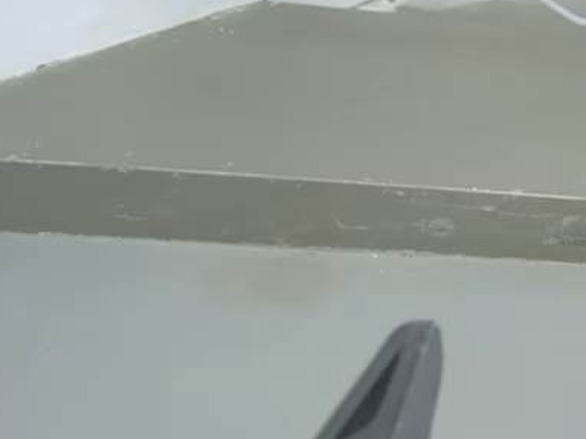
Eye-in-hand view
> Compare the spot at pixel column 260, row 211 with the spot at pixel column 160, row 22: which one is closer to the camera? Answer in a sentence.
That's the spot at pixel column 260, row 211.
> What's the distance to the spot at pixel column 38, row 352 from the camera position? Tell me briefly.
Somewhere near 60.0cm.
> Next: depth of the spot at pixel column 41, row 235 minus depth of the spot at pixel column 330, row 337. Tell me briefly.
About 10.7cm further away.
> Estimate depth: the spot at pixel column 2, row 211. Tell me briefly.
About 67.1cm from the camera.
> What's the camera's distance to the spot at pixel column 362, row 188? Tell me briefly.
Depth: 58.3cm.
